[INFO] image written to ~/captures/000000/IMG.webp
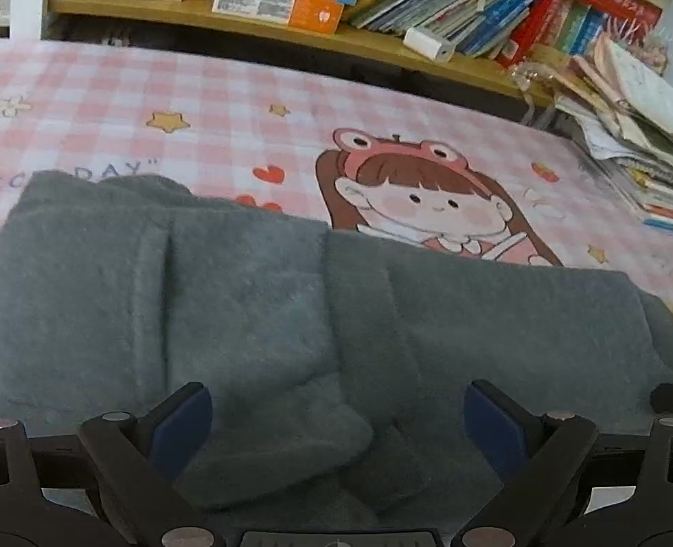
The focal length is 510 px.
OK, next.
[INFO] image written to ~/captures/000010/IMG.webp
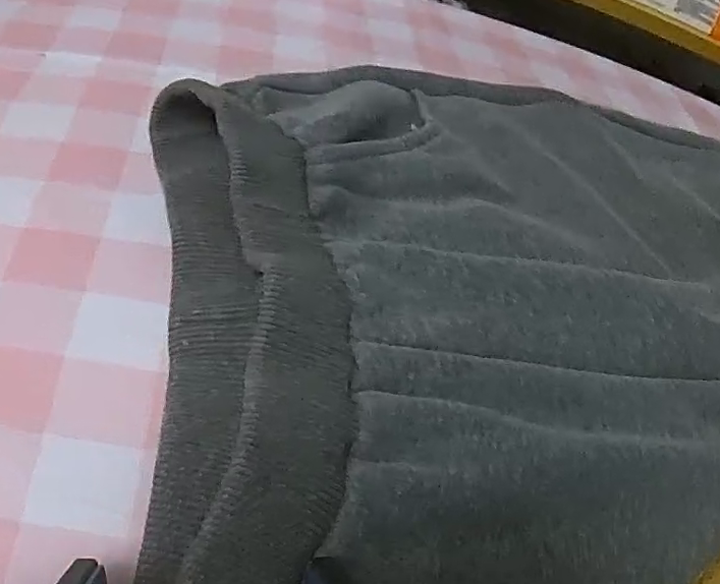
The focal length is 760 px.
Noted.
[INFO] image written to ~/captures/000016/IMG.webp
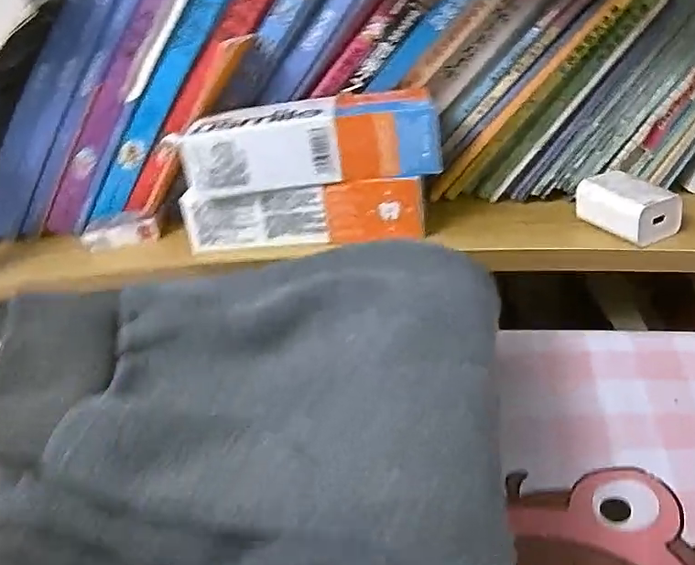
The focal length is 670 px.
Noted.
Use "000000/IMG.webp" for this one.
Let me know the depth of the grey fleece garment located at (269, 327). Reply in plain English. 0.206 m.
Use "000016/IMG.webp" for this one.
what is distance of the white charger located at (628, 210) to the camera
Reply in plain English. About 0.370 m from the camera.
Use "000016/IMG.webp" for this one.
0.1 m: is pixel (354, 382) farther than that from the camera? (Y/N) Y
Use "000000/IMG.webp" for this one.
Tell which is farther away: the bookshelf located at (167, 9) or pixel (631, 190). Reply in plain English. Pixel (631, 190), by depth.
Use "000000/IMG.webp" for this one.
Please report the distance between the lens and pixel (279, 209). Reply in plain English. The camera is 0.351 m from pixel (279, 209).
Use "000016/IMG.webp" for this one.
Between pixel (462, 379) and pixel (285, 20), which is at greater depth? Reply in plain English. It's pixel (285, 20).
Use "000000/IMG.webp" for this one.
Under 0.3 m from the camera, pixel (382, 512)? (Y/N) Y
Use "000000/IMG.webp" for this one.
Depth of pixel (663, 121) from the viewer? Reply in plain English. It's 0.518 m away.
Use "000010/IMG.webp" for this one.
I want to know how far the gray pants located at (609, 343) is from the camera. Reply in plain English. Depth: 0.243 m.
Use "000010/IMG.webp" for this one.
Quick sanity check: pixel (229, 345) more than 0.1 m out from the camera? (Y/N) Y
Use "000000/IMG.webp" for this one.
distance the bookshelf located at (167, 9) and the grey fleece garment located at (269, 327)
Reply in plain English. About 0.445 m.
